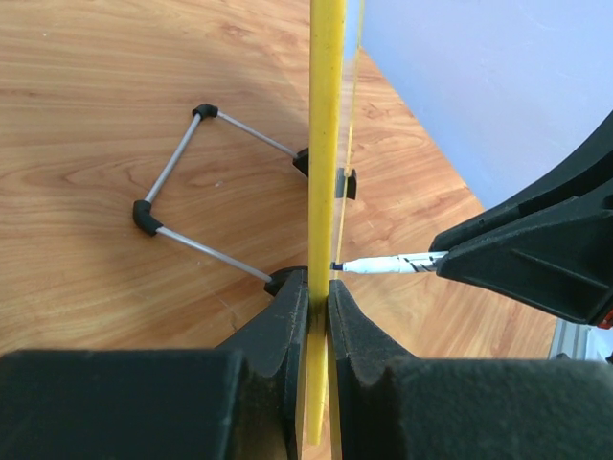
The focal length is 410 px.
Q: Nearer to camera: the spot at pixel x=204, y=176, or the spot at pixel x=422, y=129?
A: the spot at pixel x=204, y=176
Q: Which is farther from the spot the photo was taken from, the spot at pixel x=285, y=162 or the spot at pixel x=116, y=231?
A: the spot at pixel x=285, y=162
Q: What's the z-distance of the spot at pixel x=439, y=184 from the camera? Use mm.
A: 639 millimetres
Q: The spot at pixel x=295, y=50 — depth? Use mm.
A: 577 millimetres
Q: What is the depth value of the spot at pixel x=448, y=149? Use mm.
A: 788 millimetres
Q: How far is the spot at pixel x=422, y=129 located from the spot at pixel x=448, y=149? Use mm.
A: 85 millimetres
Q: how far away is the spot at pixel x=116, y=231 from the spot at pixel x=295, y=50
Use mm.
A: 420 millimetres
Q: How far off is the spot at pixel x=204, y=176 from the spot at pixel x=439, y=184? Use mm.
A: 424 millimetres
